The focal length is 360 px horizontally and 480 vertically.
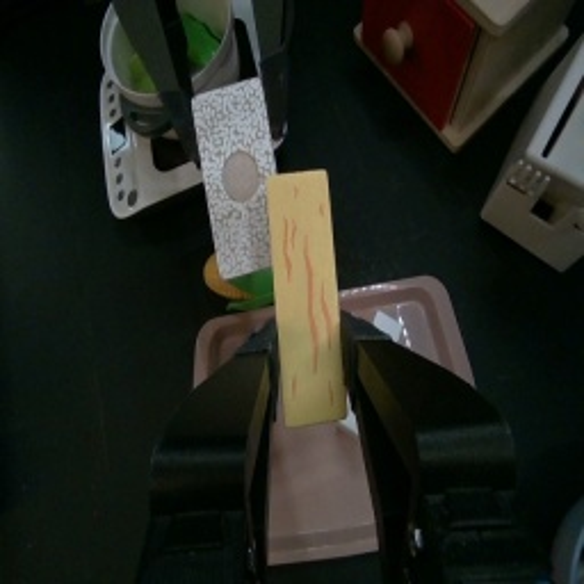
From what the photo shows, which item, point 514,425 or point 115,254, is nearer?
point 514,425

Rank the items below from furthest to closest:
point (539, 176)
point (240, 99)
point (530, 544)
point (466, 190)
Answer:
point (466, 190)
point (539, 176)
point (240, 99)
point (530, 544)

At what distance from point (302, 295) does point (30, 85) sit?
0.44 metres

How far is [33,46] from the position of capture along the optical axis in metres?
0.42

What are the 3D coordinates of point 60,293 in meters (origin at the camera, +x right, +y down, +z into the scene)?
(-0.212, 0.002, 0.323)

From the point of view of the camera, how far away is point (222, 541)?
0.222ft

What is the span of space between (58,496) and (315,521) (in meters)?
0.20

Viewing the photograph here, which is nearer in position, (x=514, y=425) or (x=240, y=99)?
(x=240, y=99)

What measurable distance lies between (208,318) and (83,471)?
0.429 feet

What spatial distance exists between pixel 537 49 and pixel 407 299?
0.20m

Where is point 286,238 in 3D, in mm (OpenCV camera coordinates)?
(-3, -15, 135)

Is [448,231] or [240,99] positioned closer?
[240,99]

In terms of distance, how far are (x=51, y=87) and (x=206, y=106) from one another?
35.1cm

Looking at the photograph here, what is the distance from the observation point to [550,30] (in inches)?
11.77

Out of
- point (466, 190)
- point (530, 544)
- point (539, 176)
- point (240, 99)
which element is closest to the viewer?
point (530, 544)

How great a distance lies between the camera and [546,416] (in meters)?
0.25

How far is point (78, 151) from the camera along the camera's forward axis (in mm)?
368

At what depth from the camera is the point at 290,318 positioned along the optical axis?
0.13m

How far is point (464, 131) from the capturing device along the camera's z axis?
305mm

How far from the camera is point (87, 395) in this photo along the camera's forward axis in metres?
0.29

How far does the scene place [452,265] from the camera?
0.29 meters

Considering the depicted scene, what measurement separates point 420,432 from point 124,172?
325mm

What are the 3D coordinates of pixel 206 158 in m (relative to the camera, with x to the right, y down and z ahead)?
(-0.039, -0.044, 0.160)
